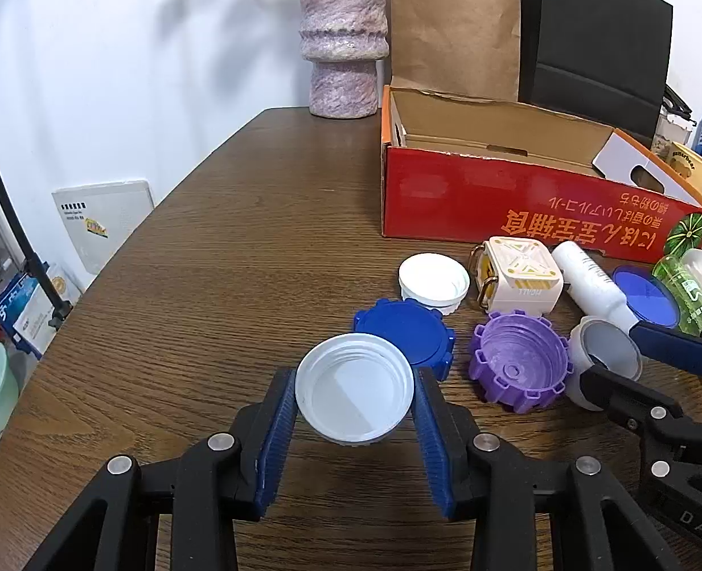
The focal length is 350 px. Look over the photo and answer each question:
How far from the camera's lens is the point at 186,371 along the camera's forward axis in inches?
6.54

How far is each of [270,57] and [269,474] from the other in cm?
64.1

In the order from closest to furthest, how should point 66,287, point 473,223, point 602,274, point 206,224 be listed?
point 602,274, point 473,223, point 206,224, point 66,287

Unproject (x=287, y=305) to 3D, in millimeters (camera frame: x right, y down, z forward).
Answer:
(-37, 12, 203)

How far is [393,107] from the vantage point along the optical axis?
13.47 inches

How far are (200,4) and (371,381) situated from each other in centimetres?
69.3

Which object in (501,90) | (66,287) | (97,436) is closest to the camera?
(97,436)

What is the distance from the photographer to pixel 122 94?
0.56 metres

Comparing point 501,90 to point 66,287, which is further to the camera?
point 66,287

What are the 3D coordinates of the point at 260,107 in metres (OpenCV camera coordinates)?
(-0.170, -0.331, 0.582)

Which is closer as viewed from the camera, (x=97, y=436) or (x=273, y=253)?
(x=97, y=436)

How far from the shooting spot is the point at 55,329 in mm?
548

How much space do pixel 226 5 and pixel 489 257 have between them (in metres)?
0.62

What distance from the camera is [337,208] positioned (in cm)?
28.4

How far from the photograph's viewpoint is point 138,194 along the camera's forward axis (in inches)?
28.61

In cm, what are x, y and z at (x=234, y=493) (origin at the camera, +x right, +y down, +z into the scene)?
(-2.4, 4.4, 6.2)

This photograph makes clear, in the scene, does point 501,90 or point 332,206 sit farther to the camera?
point 501,90

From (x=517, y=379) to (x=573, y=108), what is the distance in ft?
1.58

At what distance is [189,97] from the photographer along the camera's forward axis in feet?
1.87

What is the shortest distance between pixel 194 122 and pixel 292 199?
485 mm

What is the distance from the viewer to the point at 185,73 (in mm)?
535

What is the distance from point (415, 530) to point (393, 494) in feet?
0.06

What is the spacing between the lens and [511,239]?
7.77 inches
